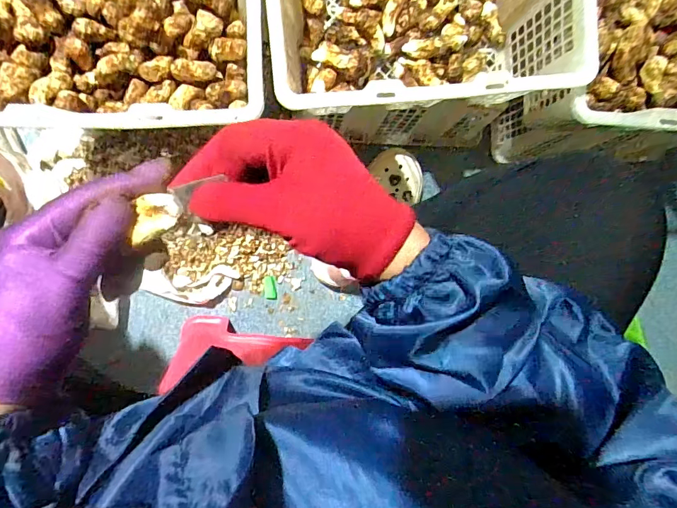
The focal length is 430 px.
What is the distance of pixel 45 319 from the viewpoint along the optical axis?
221 mm

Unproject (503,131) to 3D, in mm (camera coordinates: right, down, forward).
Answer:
(296, -220, 770)

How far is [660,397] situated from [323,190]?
22.9 centimetres

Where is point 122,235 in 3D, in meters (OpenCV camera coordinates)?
(-0.121, -0.010, 0.241)

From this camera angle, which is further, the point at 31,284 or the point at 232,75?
the point at 232,75

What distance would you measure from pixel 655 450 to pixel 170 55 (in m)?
0.59

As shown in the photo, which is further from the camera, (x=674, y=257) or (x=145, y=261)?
(x=674, y=257)

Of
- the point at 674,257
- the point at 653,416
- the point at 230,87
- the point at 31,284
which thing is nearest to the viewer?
the point at 31,284

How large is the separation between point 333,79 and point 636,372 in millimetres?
471

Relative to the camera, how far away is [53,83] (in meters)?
0.50

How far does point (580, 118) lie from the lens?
46.2 cm

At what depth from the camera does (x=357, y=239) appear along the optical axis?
235mm

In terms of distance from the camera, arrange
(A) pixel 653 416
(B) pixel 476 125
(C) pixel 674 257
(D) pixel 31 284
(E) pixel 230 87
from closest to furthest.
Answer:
(D) pixel 31 284, (A) pixel 653 416, (E) pixel 230 87, (B) pixel 476 125, (C) pixel 674 257

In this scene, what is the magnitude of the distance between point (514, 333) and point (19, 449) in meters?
0.29

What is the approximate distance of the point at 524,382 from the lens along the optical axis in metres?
0.26

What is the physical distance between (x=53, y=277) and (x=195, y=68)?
375mm

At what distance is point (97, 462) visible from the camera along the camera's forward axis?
0.27 metres

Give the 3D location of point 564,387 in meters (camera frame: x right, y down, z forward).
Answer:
(0.139, 0.082, 0.262)

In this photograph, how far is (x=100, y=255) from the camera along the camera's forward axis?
234 mm

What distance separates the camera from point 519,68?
0.57 m

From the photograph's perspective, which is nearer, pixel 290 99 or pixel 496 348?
pixel 496 348

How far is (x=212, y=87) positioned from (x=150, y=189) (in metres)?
0.32

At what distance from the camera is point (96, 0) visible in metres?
0.49
